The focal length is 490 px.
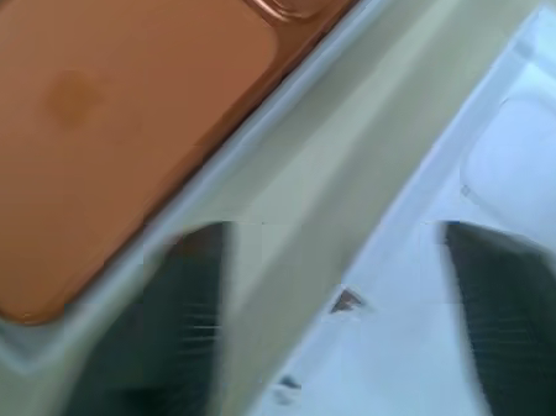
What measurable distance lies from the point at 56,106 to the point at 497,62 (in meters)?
0.139

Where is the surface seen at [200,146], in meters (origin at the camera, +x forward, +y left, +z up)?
(0.137, 0.021, 0.017)

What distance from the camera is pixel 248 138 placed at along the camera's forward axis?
14.7cm

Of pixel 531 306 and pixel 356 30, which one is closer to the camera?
pixel 531 306

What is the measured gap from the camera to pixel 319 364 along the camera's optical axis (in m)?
0.149

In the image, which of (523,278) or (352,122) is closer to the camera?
(523,278)

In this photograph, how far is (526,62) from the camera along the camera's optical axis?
0.527ft

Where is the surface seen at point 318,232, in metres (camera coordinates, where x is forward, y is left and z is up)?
(0.157, -0.013, -0.008)

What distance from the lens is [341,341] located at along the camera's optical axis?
150 millimetres

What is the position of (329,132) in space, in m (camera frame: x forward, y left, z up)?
(0.162, -0.017, 0.025)

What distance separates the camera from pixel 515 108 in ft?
0.529

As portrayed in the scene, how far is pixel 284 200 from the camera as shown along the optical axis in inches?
6.25

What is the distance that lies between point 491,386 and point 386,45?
0.395ft

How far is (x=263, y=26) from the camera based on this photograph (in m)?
0.140

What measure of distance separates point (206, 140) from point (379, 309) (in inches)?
2.89

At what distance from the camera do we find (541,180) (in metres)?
0.158

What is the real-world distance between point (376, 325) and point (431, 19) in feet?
0.345

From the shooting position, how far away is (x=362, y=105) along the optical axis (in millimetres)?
163

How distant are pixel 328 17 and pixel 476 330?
0.097m

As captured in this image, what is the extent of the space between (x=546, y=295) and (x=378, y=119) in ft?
0.339
